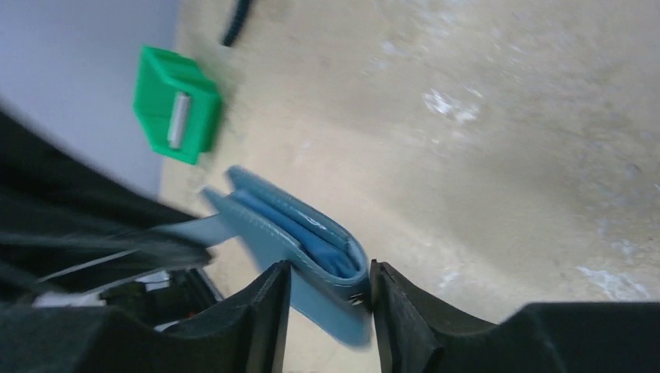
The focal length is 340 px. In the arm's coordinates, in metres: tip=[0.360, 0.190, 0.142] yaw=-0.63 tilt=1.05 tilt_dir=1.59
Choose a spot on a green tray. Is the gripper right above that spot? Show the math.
Green tray: at (170, 77)
Going straight down, the gripper lands at: (468, 221)
Offset right in the image ≈ -0.387 m
Offset up in the image ≈ 0.167 m
Image right, in the arm's axes = (cos(yaw), sin(yaw)) = (cos(-0.63), sin(-0.63)) = (0.808, -0.589)
Image up, in the arm's axes = (-sin(yaw), cos(yaw)) = (0.589, 0.808)
Move = offset right × image right + offset up × image up = -0.387 × (0.808, -0.589) + 0.167 × (0.589, 0.808) = (-0.214, 0.363) m
New position = tip + move = (0.360, 0.190) + (-0.214, 0.363) = (0.146, 0.553) m
Distance to move = √((-0.214)² + 0.363²) = 0.421 m
Lined up (within 0.02 m)? 0.421 ≥ 0.02, so no
